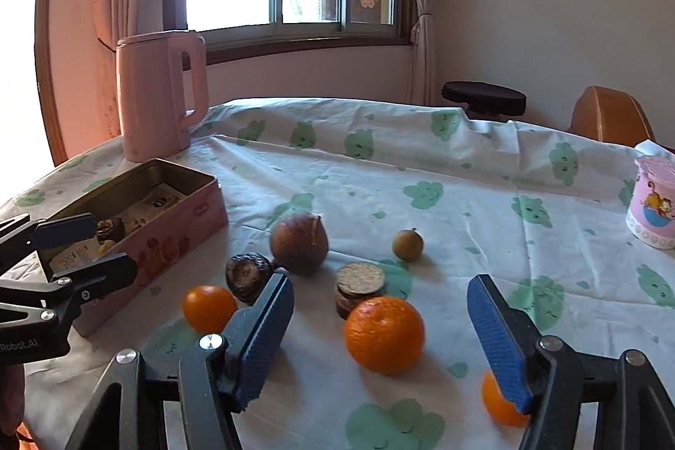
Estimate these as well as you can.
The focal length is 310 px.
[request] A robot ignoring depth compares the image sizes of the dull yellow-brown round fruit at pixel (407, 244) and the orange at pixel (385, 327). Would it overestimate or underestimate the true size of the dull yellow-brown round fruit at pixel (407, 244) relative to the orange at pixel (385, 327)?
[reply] underestimate
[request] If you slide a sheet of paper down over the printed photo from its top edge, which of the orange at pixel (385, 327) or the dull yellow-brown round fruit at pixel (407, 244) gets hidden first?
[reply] the dull yellow-brown round fruit
